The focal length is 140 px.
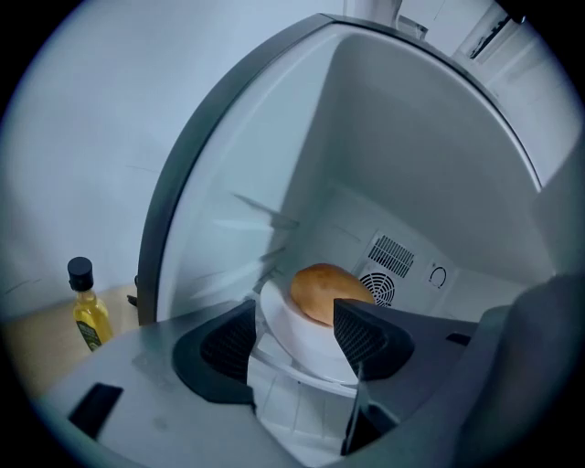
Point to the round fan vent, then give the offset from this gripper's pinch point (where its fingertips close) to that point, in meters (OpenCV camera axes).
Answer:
[377,290], offset (0.129, 0.042, 0.089)

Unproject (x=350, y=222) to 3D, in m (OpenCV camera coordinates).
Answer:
(0.091, -0.017, 0.214)

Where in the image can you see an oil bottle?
(87, 306)

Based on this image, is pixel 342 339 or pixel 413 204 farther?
pixel 413 204

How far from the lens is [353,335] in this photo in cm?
6.5

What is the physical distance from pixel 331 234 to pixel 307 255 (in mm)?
52

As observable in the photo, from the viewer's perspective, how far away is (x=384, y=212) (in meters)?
0.204

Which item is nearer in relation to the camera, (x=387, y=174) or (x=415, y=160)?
(x=415, y=160)

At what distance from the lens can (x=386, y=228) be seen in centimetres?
20.4

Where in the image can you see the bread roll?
(325, 292)

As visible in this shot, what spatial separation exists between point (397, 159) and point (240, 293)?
8.81 inches

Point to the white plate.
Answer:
[298, 343]

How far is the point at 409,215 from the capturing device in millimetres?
184

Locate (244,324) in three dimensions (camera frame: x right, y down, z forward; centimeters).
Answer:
(-3.1, 5.8, 7.5)

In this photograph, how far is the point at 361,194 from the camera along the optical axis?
8.22 inches

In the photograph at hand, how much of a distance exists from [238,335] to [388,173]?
9.23 inches

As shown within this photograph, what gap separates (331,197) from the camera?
0.718 feet

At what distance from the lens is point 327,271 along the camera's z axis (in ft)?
0.413

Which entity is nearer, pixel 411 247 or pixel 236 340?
pixel 236 340

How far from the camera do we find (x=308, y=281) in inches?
4.83

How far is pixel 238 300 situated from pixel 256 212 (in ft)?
0.286
